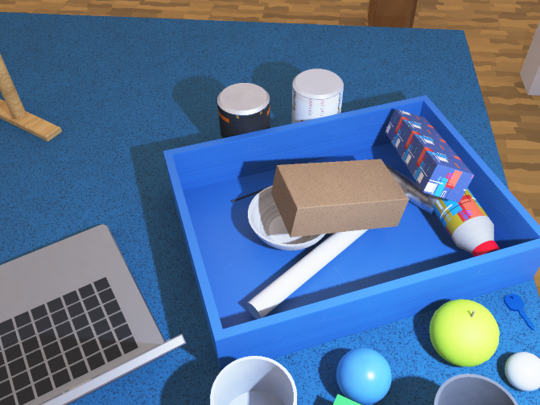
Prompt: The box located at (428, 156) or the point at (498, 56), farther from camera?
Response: the point at (498, 56)

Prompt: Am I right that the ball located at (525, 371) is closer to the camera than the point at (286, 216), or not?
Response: yes

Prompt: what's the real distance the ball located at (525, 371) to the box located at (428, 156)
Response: approximately 25.6cm

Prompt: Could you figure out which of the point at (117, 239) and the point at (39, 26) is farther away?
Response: the point at (39, 26)

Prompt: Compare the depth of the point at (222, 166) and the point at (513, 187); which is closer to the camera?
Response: the point at (222, 166)

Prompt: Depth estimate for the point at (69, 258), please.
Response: approximately 68.4cm

